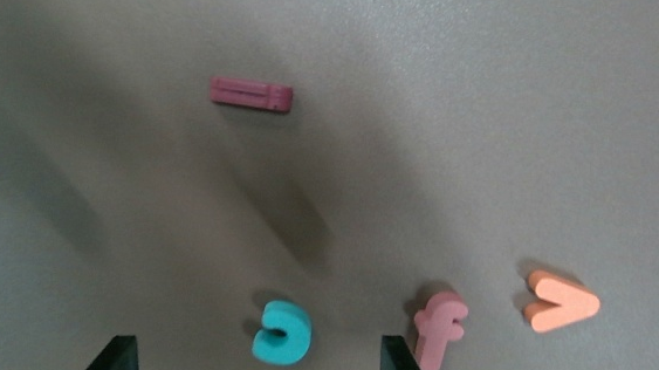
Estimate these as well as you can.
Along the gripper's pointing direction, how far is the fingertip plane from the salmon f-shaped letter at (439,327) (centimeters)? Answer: 0.8cm.
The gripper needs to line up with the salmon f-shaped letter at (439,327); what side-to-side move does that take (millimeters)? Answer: 68mm to the right.
